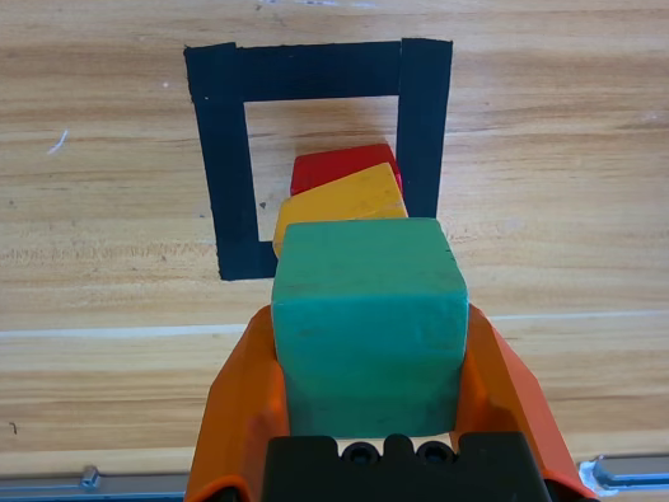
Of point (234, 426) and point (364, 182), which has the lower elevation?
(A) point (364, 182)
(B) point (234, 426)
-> A
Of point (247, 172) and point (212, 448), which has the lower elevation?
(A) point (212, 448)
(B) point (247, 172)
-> B
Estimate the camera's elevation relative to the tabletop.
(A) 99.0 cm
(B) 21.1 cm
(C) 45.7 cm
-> B
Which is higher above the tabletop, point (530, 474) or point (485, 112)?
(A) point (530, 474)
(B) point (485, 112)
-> A
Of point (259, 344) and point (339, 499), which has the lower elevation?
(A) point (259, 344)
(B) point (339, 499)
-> A
